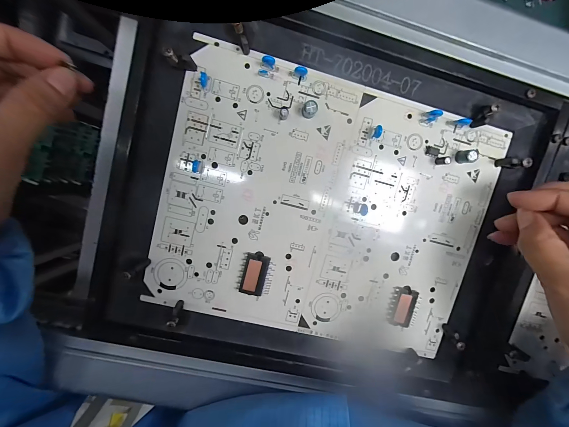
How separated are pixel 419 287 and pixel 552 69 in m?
0.200

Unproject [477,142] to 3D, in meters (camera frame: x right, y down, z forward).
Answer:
(0.159, -0.059, 0.211)

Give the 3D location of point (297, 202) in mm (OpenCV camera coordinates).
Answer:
(10, -9, 205)

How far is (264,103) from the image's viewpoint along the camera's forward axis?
19.2cm

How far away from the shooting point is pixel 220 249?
0.673ft

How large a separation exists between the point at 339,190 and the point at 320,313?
107mm

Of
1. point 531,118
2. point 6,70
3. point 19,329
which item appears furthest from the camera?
point 531,118

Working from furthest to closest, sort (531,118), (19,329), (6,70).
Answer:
(531,118), (19,329), (6,70)

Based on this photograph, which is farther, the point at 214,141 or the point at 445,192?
the point at 445,192

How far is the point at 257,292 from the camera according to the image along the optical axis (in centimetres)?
20.6

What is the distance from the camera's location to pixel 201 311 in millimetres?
210

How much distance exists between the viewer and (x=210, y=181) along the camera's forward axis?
0.646 feet

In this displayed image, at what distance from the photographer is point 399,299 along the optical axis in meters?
0.218

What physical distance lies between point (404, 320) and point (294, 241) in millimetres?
119

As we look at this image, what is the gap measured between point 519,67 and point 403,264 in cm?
17.7

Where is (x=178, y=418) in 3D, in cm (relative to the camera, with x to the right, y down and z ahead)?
(-8.8, 17.1, 21.3)

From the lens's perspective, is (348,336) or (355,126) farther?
(348,336)

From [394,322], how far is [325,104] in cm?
19.2

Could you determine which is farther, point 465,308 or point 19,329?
point 465,308

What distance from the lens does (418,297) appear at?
8.79 inches

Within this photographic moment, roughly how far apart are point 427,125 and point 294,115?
0.107m

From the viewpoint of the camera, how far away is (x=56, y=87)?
140 mm

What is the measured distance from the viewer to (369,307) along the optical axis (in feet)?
0.729
